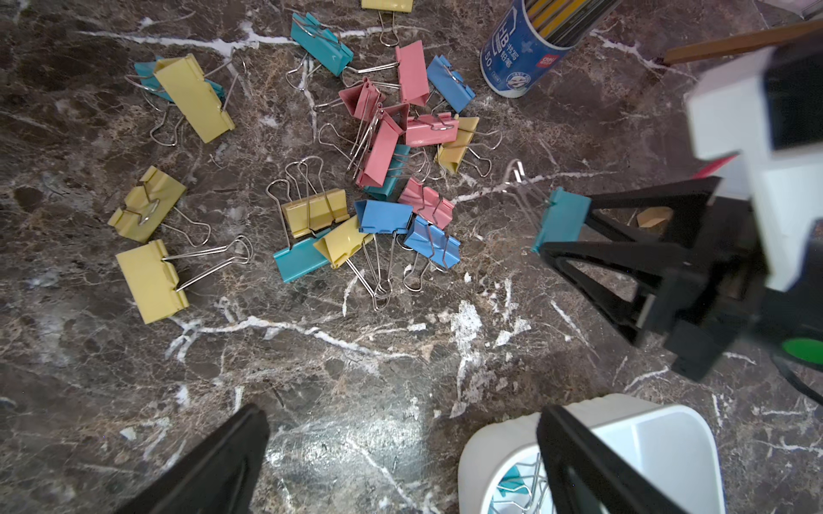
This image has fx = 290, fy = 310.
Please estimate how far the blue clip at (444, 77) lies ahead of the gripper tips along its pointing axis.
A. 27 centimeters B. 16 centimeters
A.
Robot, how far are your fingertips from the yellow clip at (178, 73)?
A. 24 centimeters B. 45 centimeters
A.
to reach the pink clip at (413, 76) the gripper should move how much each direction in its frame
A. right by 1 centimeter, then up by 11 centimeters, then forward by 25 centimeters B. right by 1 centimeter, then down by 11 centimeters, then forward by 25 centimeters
A.
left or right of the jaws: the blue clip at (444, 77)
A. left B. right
B.
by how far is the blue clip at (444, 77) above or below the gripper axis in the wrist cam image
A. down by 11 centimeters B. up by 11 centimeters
B.
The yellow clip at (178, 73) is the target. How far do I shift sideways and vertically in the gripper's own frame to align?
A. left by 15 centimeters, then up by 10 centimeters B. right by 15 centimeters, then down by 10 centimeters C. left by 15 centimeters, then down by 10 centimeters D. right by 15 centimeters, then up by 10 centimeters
A.
